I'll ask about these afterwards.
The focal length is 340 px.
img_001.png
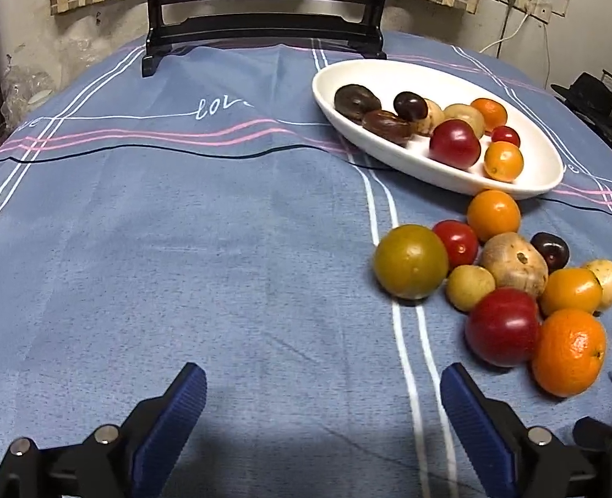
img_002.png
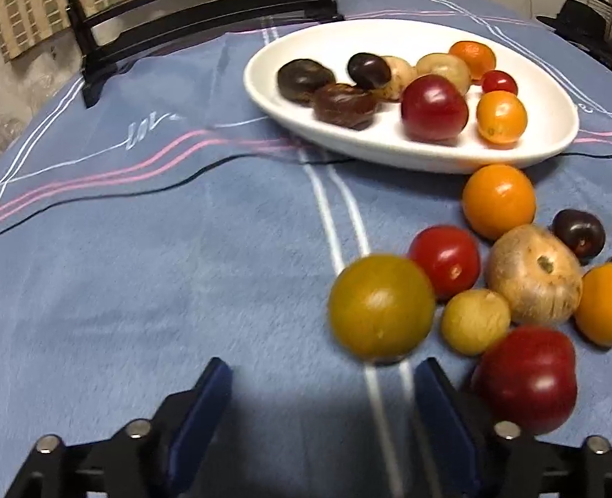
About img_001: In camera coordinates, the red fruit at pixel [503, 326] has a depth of 131 millimeters.
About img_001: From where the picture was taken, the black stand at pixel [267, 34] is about 452 millimeters away.
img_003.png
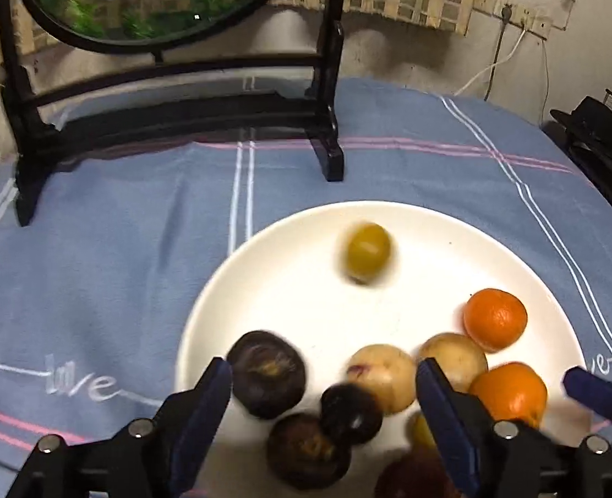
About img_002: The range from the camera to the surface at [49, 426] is 111 millimeters.
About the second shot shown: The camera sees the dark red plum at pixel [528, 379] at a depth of 80 millimeters.
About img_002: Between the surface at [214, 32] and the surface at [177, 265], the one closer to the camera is the surface at [177, 265].
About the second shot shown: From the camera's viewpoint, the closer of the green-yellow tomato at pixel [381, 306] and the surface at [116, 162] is the green-yellow tomato at pixel [381, 306].
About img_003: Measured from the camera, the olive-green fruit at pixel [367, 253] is 207 millimeters away.
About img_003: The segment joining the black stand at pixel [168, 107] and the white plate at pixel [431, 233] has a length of 284 millimeters.
